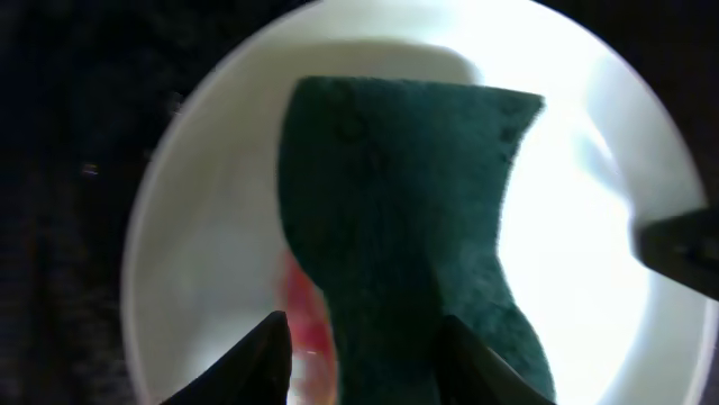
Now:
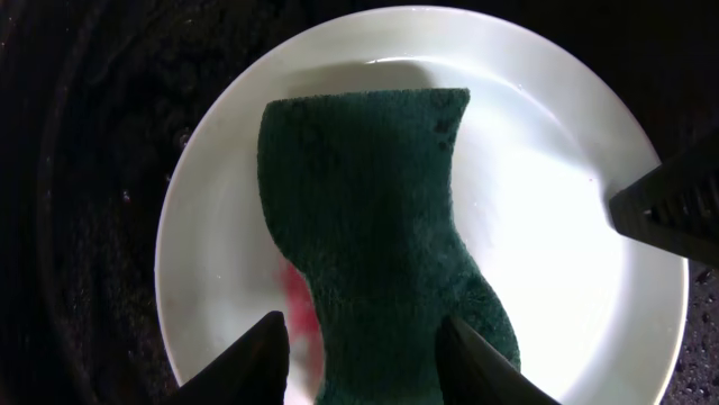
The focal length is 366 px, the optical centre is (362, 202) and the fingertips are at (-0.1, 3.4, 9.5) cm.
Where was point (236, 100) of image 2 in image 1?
[248, 69]
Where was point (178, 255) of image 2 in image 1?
[158, 257]
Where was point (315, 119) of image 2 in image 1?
[360, 107]
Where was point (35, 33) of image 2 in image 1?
out of view
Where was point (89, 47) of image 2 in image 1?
out of view
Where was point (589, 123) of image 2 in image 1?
[634, 150]
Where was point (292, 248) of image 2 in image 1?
[313, 261]
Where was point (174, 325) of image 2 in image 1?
[148, 342]
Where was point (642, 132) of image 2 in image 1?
[692, 167]
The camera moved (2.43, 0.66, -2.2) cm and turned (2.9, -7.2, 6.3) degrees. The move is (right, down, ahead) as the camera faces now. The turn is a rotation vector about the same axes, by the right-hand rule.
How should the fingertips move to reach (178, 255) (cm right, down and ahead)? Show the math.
Match in image 1: (158, 257)
Lens distortion: small
With the camera's turn undone = (158, 257) rotated by (-2.9, 7.2, -6.3) degrees = (221, 291)
Parallax in x = 221 - 178 = 43 px
Pixels from centre = 221 - 362 = -141 px
Depth = (focal length * move right - pixels from centre * move ahead) / parallax = (366 * 2.43 - (-141) * (-2.2)) / 43 = (889.38 - 310.2) / 43 = 579.18 / 43 = 13.5 cm
Right of the camera = (x - centre x) * depth / focal length = (178 - 362) * 13.5 / 366 = -6.8 cm
Down from the camera = (y - centre y) * depth / focal length = (255 - 202) * 13.5 / 366 = 2.0 cm
Offset = (right, down, depth) - fingertips = (-6.8, 2.0, 13.5) - (-0.1, 3.4, 9.5) = (-6.7, -1.4, 4.0) cm
Between the fingers? no
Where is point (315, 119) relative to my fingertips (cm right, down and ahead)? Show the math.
Match in image 1: (360, 107)
Lens distortion: small
With the camera's turn undone = (360, 107) rotated by (-2.9, 7.2, -6.3) degrees = (396, 124)
Parallax in x = 396 - 315 = 81 px
Pixels from centre = 396 - 362 = 34 px
Depth = (focal length * move right - pixels from centre * move ahead) / parallax = (366 * 2.43 - 34 * (-2.2)) / 81 = (889.38 - (-74.8)) / 81 = 964.18 / 81 = 11.9 cm
Right of the camera = (x - centre x) * depth / focal length = (315 - 362) * 11.9 / 366 = -1.5 cm
Down from the camera = (y - centre y) * depth / focal length = (119 - 202) * 11.9 / 366 = -2.7 cm
Offset = (right, down, depth) - fingertips = (-1.5, -2.7, 11.9) - (-0.1, 3.4, 9.5) = (-1.4, -6.1, 2.4) cm
Between the fingers? no
